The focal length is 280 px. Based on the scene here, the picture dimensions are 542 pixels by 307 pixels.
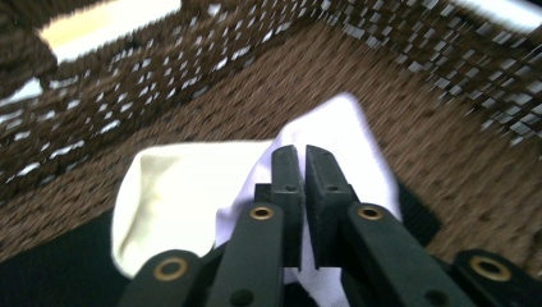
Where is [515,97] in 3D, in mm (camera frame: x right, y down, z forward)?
(181, -41, 202)

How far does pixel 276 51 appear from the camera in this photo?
0.812 ft

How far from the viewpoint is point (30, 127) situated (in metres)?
0.146

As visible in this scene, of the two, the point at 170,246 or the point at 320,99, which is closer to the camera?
the point at 170,246

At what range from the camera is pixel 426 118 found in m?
0.220

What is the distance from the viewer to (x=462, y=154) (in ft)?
0.671

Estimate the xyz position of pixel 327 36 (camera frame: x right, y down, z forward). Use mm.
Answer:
(55, -111, 263)

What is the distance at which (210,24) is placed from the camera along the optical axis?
18.8 cm

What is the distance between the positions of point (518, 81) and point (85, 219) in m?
0.300

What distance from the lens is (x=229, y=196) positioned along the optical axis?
0.527ft

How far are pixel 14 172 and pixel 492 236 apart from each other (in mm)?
294

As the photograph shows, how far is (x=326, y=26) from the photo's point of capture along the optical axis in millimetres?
270

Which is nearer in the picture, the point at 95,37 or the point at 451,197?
the point at 95,37

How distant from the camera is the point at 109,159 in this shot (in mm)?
181

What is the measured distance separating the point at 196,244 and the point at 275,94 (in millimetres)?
131

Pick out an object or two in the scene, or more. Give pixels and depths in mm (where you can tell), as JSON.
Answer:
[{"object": "cream cloth", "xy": [171, 192], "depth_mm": 154}, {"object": "lavender cloth", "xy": [344, 137]}]

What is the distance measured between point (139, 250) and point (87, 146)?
0.290 ft

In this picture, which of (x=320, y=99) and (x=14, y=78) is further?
(x=320, y=99)
